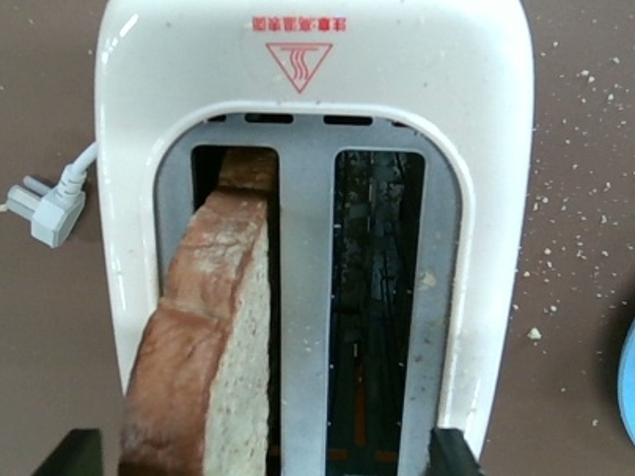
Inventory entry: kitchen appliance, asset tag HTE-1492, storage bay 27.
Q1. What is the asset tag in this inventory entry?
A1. HTE-1492

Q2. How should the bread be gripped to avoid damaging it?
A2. Gently, without squashing it

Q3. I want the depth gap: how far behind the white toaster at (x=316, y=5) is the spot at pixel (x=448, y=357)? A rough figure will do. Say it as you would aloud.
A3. forty millimetres

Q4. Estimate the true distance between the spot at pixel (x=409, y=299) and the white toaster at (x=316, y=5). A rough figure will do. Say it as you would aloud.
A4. ninety-three millimetres

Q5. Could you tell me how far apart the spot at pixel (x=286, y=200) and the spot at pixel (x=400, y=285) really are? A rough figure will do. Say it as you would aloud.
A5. forty-six millimetres

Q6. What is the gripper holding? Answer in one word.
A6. Nothing

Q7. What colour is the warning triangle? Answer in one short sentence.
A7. The warning triangle is red.

